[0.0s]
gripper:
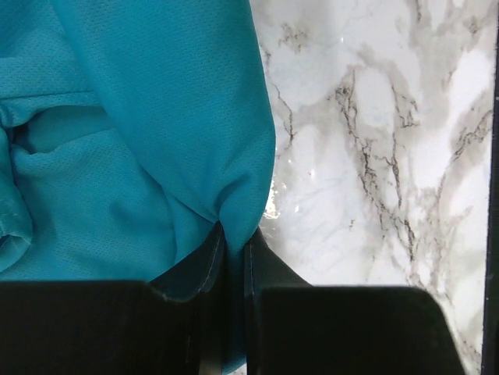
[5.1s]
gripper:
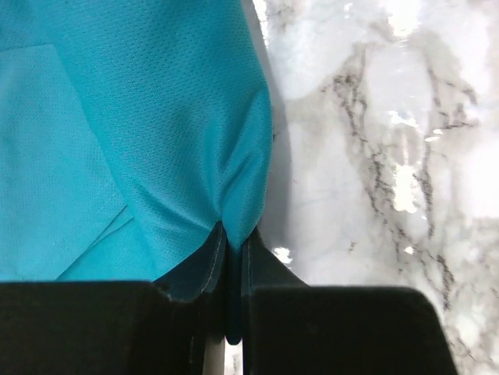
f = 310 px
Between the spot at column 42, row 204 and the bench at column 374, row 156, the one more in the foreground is the bench at column 374, row 156.
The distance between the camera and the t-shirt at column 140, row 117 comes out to 13.4 centimeters.
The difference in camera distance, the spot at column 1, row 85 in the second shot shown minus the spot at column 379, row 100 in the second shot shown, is 2.4 centimeters.
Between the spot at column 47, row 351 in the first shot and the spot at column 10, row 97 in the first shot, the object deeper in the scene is the spot at column 10, row 97 in the first shot.
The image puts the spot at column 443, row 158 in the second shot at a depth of 13.3 centimeters.
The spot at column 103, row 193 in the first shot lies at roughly 13.9 centimeters from the camera.
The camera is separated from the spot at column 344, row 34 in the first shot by 16.9 centimeters.
